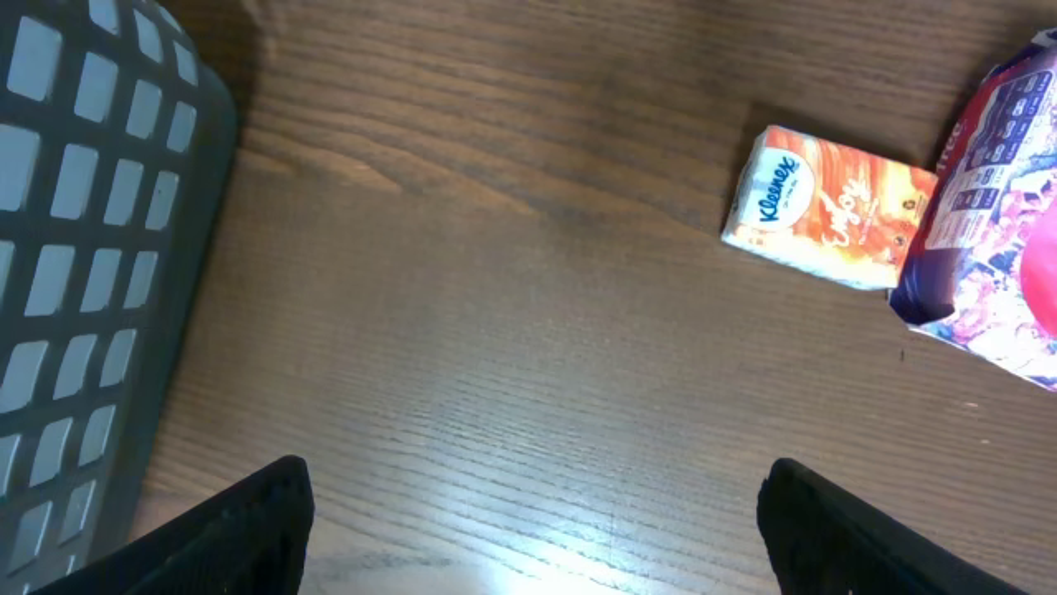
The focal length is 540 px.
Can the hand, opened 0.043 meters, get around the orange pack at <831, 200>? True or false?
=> false
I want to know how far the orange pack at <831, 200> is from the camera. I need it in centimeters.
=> 22.9
